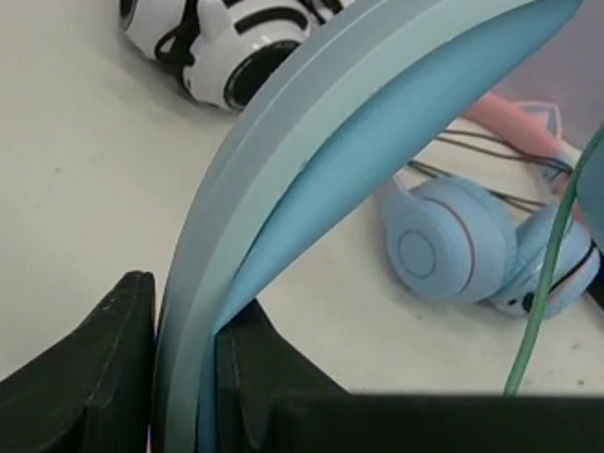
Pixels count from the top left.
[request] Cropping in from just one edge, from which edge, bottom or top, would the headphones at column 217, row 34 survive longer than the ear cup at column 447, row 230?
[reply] bottom
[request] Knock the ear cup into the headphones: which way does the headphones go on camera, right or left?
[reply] left
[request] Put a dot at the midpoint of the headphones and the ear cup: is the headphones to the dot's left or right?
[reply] left
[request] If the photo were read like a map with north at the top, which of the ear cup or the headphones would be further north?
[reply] the headphones
